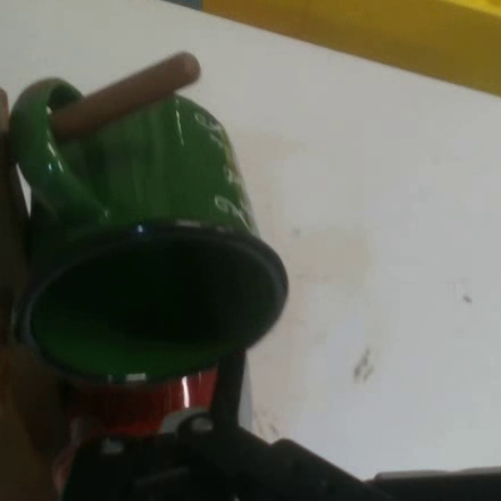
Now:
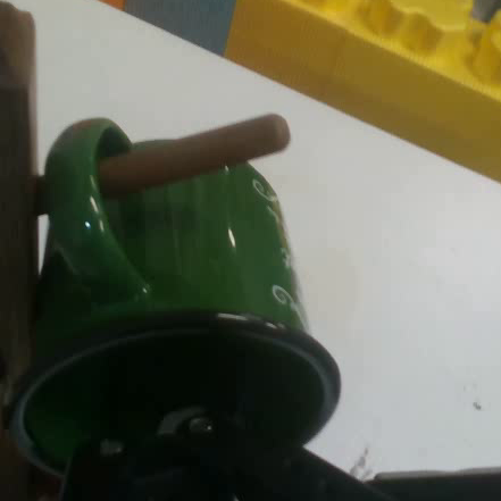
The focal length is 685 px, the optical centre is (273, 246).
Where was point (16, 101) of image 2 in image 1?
out of view
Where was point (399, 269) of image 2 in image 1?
[385, 187]
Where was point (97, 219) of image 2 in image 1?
[55, 161]
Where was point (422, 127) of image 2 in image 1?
[404, 48]
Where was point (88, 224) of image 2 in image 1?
[50, 166]
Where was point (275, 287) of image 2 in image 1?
[217, 199]
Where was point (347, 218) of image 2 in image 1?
[330, 146]
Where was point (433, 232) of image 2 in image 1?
[414, 147]
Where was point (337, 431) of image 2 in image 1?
[341, 339]
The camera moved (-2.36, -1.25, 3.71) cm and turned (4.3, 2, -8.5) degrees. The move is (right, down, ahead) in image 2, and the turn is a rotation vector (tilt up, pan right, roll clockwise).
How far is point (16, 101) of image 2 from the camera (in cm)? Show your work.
In image 1: out of view, so can't triangulate
Depth by eye ≈ 11.9 cm
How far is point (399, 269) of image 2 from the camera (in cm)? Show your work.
In image 1: (385, 187)
Lens distortion: small
With the camera's turn undone = (385, 187) rotated by (-4.3, -2, 8.5) degrees = (364, 254)
Parallax in x = 364 − 399 = -35 px
Pixels from centre = 364 − 273 = 91 px
Depth = (focal length × move right − pixels from centre × move ahead) / parallax = (685 × (-2.36) − 91 × 3.71) / (-35) = (-1616.6 − 337.61) / (-35) = -1954.21 / (-35) = 55.8 cm
